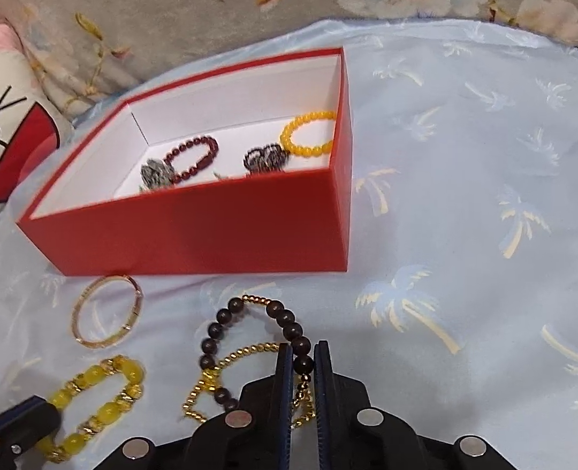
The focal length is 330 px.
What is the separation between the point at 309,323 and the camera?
15.2 centimetres

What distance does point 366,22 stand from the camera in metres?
0.384

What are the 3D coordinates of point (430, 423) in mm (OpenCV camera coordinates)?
(55, 73, 106)

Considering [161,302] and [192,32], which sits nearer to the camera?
[161,302]

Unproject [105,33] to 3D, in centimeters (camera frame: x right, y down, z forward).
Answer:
(-29.6, -33.4, 40.2)

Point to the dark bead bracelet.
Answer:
[249,331]

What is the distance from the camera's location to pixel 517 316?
0.126 metres

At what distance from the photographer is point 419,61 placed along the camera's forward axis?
0.972ft

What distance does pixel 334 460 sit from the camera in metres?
0.057

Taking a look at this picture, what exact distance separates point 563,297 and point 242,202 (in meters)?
0.165

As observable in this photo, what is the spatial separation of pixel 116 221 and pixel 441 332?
0.563 feet

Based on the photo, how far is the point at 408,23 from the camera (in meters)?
0.362

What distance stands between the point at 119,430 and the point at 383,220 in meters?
0.185

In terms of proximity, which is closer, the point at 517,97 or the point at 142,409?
the point at 142,409

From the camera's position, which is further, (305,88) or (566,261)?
(305,88)

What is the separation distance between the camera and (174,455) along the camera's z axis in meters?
0.059

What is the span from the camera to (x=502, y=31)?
329mm

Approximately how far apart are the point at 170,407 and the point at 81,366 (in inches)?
3.00
